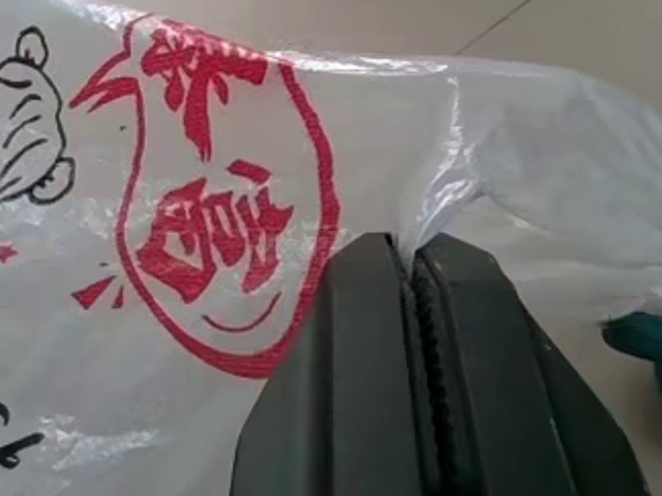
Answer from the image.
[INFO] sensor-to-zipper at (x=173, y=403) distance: not in the image
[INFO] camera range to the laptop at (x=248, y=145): not found
